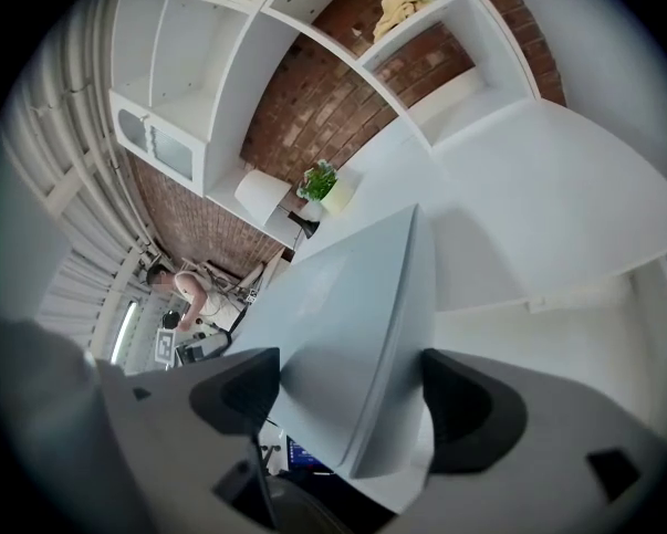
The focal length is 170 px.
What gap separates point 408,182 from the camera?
0.337 m

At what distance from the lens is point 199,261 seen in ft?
8.118

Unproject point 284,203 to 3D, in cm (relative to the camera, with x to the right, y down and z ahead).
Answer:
(-26.7, -34.2, 86.3)

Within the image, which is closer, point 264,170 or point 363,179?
point 363,179

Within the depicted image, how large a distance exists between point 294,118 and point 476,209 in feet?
2.427

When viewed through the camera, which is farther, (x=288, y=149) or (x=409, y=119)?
(x=288, y=149)

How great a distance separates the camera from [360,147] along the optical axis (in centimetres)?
60.1

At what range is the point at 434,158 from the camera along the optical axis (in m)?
0.297

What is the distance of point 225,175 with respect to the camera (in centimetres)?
67.9

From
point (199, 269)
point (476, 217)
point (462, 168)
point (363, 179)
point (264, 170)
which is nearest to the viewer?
point (476, 217)

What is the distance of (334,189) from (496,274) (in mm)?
534

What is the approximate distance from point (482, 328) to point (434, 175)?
294mm

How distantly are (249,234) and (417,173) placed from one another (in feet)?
4.677

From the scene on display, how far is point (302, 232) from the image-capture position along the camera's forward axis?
0.846 meters

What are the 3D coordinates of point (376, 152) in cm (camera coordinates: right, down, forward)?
(15.4, -42.5, 53.0)

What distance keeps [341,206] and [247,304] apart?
1273 mm

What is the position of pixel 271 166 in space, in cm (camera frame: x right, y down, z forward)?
(-32.9, -52.5, 77.5)

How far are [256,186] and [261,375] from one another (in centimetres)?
66.7

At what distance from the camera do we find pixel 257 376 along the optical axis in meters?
0.063

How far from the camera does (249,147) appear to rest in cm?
69.4

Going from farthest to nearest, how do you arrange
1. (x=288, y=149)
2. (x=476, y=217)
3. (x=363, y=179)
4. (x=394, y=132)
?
(x=288, y=149)
(x=363, y=179)
(x=394, y=132)
(x=476, y=217)

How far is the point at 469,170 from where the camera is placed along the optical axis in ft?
0.684
